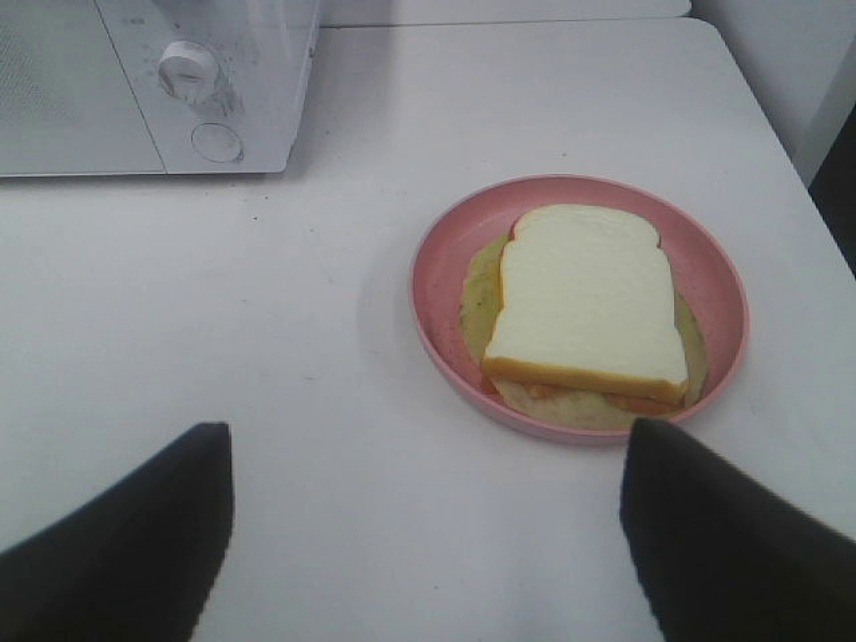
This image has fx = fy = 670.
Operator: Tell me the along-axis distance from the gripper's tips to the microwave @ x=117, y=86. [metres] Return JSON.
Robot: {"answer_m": 0.389}
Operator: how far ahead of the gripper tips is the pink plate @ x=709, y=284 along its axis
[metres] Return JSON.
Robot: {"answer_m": 0.300}
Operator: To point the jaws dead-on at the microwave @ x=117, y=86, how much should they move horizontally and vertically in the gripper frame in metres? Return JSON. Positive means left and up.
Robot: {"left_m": 0.206, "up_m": 0.041}
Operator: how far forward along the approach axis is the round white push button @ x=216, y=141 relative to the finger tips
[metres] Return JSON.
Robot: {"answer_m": 0.410}
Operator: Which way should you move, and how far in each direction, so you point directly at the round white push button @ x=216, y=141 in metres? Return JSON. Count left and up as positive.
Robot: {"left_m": 0.149, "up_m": 0.001}
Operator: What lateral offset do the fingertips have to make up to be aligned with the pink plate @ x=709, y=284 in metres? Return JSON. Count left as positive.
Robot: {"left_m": -0.187}
